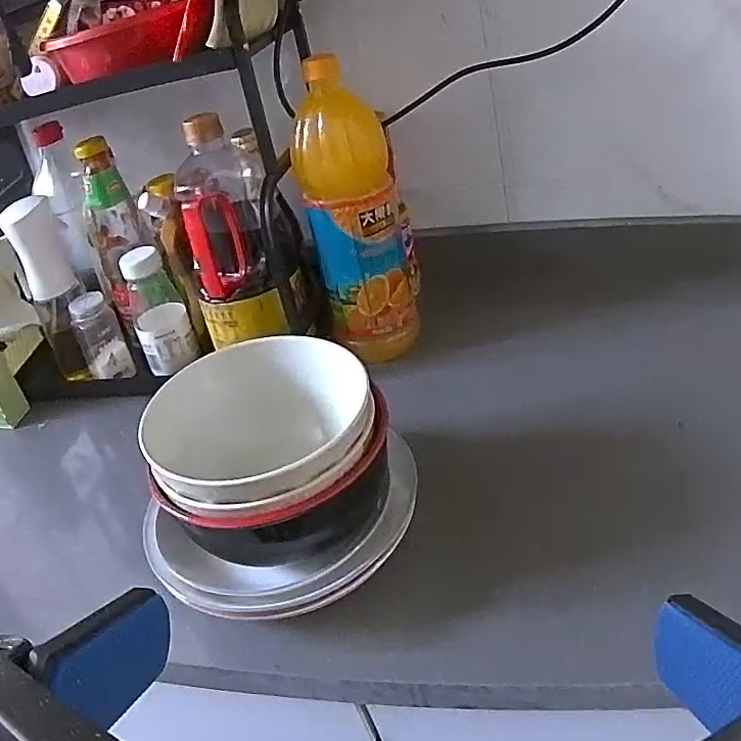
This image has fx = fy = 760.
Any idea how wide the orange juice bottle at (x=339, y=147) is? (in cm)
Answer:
7.7
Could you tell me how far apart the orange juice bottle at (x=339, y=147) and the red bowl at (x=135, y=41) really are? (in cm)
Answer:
20.2
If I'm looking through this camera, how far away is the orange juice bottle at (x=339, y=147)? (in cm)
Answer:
58.6
